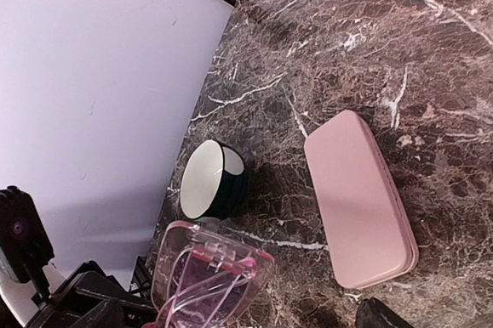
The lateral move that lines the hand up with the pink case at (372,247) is 4 in to the right.
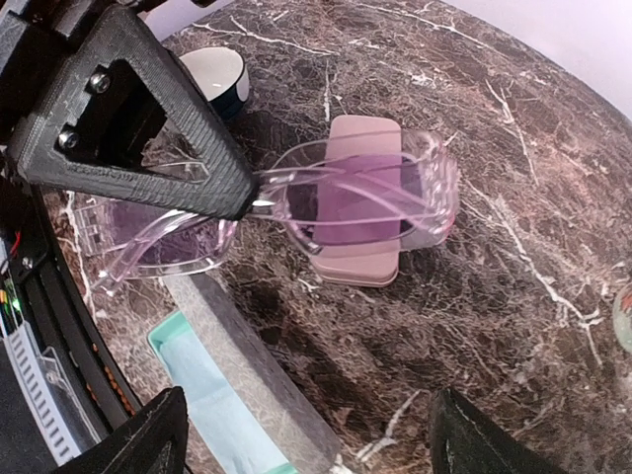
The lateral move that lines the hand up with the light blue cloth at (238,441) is 2 in to the left.
